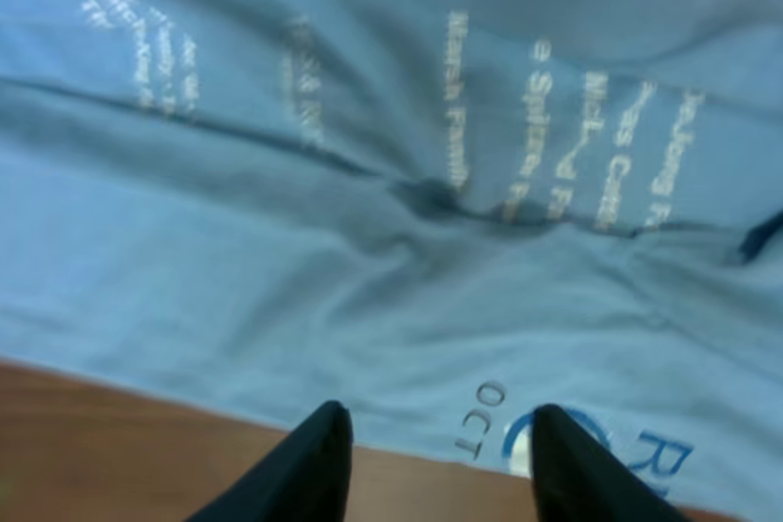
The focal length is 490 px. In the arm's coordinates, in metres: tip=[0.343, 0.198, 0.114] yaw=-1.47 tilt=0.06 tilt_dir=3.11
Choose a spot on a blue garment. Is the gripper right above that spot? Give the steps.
Blue garment: at (448, 206)
Spot straight below the gripper: (442, 198)
Offset right in the image ~ 0.003 m
Offset up in the image ~ -0.003 m
Image right, in the arm's axes = (cos(yaw), sin(yaw)) = (cos(-1.47), sin(-1.47)) = (0.101, -0.995)
Image up, in the arm's axes = (-sin(yaw), cos(yaw)) = (0.995, 0.101)
Move = offset right * image right + offset up * image up = 0.003 * (0.101, -0.995) + (-0.003) * (0.995, 0.101) = (-0.003, -0.003) m
New position = tip + move = (0.343, 0.198) + (-0.003, -0.003) = (0.340, 0.195) m
Length of the move = sqrt((-0.003)**2 + (-0.003)**2) = 0.004 m
Lined up (within 0.02 m)? 0.004 < 0.02, so yes
